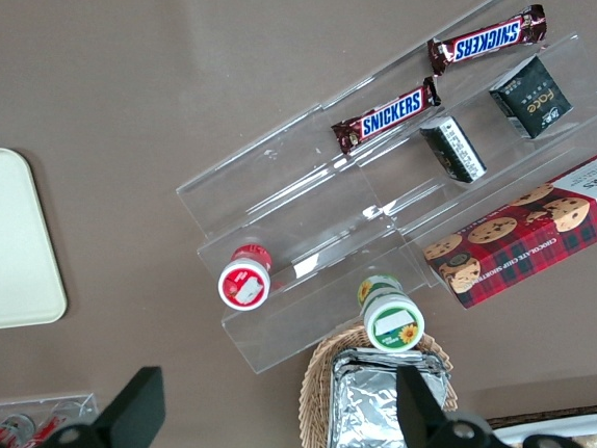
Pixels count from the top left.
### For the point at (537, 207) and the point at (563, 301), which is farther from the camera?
The point at (563, 301).

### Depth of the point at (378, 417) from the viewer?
55.2 cm.

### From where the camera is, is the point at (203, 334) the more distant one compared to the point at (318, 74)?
Yes.

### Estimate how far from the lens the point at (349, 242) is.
56.5 cm.

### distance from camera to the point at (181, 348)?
62.3 cm.

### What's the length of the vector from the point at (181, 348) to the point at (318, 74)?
44.0 cm.

